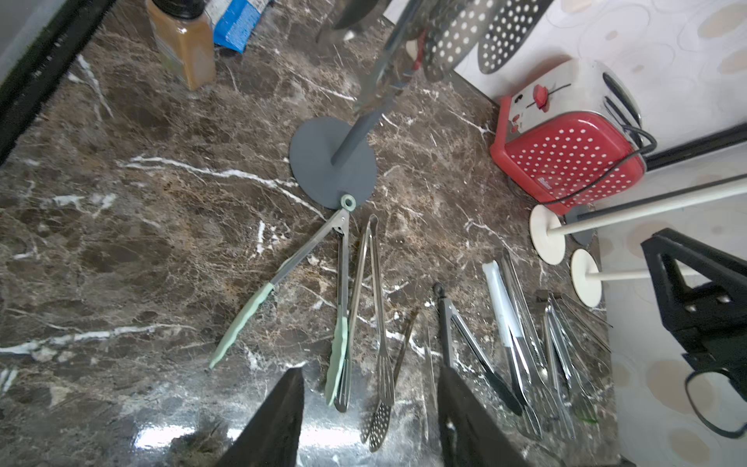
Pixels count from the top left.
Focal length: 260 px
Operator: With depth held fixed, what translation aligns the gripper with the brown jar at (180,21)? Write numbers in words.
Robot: Left eighteen centimetres, then up fourteen centimetres.
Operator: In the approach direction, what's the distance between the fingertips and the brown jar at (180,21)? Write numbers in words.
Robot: Twenty-four centimetres.
